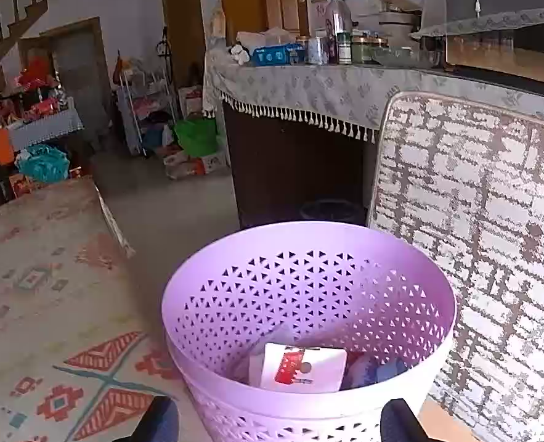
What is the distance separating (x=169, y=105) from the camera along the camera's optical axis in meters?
3.918

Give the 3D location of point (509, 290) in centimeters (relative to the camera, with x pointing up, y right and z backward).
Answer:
(-6.9, 28.4, -38.4)

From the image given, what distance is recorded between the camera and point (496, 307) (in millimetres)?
398

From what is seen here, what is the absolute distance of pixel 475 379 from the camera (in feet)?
1.401

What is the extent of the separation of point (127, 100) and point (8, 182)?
1772 millimetres

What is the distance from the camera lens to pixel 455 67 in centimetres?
78.1

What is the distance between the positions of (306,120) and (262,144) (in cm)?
38.1

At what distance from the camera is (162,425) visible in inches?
3.59

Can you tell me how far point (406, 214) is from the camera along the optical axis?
1.678 feet

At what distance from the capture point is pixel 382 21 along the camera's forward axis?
3.916ft

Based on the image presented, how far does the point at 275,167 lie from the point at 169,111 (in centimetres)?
280.1

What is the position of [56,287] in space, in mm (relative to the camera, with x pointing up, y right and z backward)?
(-57, -220, -338)

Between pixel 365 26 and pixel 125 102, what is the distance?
3050mm

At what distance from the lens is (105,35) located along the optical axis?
4183 millimetres

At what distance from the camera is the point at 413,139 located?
487 millimetres

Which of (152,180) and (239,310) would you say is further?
(152,180)

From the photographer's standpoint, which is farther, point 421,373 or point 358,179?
point 358,179

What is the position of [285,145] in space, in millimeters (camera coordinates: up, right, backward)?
(311, 54, -1540)

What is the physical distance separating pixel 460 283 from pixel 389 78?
1.972ft

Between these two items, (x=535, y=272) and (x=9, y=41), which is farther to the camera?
(x=9, y=41)

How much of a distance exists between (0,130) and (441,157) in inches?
119.28

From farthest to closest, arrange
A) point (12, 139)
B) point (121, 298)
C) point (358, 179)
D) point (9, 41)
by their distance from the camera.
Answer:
1. point (9, 41)
2. point (12, 139)
3. point (358, 179)
4. point (121, 298)

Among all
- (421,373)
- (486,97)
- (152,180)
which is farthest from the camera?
(152,180)
